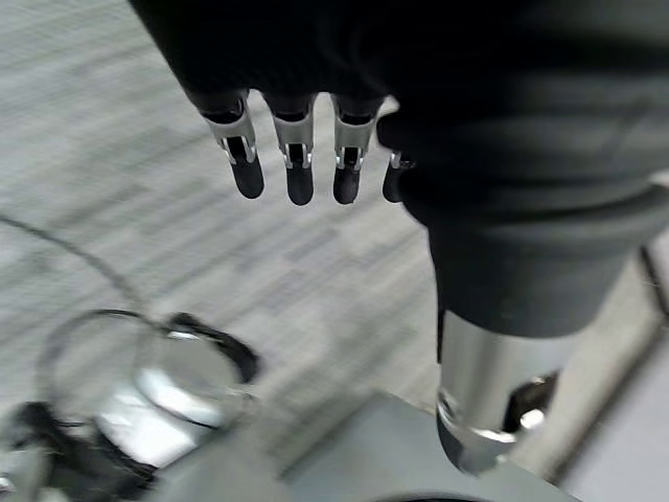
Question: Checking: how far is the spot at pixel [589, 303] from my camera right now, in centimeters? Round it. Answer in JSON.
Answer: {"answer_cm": 6}

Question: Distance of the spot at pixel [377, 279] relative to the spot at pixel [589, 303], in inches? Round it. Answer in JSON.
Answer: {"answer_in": 26}

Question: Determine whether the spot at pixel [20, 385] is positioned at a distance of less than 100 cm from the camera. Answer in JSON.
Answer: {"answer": true}

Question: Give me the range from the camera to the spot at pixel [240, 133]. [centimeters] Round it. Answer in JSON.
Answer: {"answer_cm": 14}

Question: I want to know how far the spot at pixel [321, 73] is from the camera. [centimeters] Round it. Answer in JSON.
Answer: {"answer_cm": 7}

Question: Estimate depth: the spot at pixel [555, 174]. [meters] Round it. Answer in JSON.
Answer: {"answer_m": 0.05}

